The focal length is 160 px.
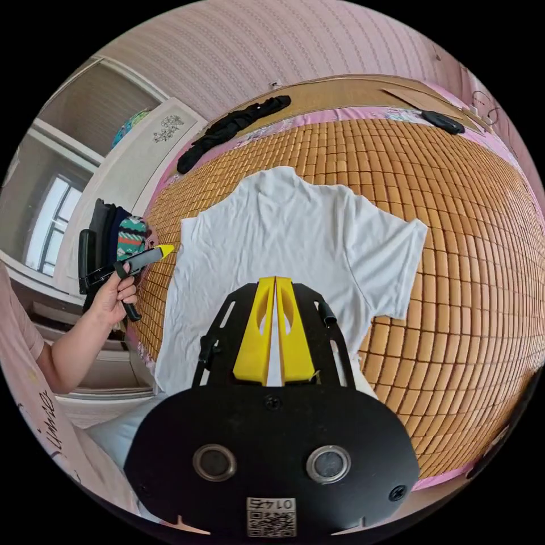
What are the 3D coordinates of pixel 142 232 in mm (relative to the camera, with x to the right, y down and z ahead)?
(-471, -166, 464)

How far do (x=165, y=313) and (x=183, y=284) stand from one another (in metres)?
0.09

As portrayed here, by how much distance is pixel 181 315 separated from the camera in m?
0.32

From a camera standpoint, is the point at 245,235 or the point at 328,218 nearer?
the point at 328,218

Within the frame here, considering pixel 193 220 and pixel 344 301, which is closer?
pixel 344 301

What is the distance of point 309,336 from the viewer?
7.2cm

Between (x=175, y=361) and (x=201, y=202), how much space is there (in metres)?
0.46

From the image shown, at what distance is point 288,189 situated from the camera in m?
0.29

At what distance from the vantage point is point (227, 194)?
15.57 inches

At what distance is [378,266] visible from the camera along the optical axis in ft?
0.58

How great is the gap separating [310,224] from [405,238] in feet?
0.48

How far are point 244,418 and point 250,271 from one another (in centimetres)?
24.9

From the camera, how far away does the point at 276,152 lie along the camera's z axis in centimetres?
35.7

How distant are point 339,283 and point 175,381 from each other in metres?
0.39

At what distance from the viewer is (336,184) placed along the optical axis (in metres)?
0.23

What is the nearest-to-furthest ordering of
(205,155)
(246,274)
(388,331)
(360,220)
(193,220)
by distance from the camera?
(388,331)
(360,220)
(246,274)
(193,220)
(205,155)

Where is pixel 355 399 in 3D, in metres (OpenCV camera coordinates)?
(0.030, 0.043, 0.042)

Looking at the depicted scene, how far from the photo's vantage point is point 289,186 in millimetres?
286

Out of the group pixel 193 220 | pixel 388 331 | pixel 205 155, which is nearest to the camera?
pixel 388 331

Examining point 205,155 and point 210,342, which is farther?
point 205,155

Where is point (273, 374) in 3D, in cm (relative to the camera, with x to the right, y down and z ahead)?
(0.5, 13.6, 19.9)

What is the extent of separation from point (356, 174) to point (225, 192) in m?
0.34

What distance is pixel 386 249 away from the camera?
0.18 metres
